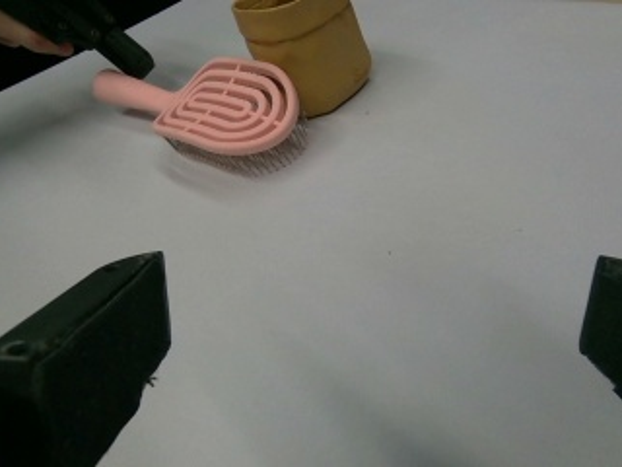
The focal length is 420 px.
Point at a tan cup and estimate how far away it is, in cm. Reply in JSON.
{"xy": [302, 34], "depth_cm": 25.8}
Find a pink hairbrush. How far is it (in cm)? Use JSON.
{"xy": [230, 121], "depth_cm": 26.0}
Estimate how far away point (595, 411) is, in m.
0.137
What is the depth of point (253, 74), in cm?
27.8
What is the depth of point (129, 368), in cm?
7.1
